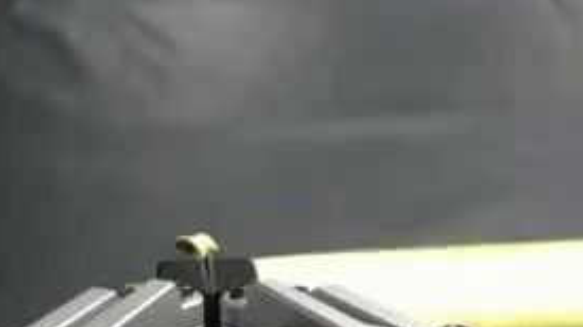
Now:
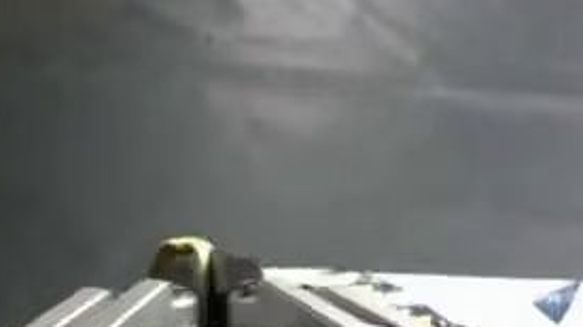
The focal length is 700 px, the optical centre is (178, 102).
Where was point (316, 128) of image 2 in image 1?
[158, 181]
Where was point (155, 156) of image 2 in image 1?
[19, 230]
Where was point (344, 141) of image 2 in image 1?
[182, 190]
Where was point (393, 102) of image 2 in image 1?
[224, 146]
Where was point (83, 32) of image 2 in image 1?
out of view
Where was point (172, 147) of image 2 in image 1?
[33, 219]
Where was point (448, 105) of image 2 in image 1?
[271, 141]
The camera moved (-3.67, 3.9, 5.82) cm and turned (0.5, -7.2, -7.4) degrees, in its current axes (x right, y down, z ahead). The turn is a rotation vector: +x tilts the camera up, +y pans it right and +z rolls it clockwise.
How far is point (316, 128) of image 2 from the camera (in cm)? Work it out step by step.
In image 1: (158, 181)
Lens distortion: small
Without the rotation = (158, 181) rotated by (-0.5, 7.2, 7.4) degrees = (235, 190)
Parallax in x = 235 - 316 = -81 px
Pixels from centre = 235 - 178 = 57 px
Depth = (focal length * move right - pixels from centre * move ahead) / parallax = (700 * (-3.67) - 57 * 5.82) / (-81) = (-2569 - 331.74) / (-81) = -2900.74 / (-81) = 35.8 cm
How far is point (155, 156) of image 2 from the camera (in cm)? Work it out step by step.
In image 1: (19, 230)
Lens distortion: small
Without the rotation = (19, 230) rotated by (-0.5, 7.2, 7.4) degrees = (94, 218)
Parallax in y = 218 - 156 = 62 px
Pixels from centre = 218 - 102 = 116 px
Depth = (focal length * move down - pixels from centre * move ahead) / parallax = (700 * 3.9 - 116 * 5.82) / 62 = (2730 - 675.12) / 62 = 2054.88 / 62 = 33.1 cm
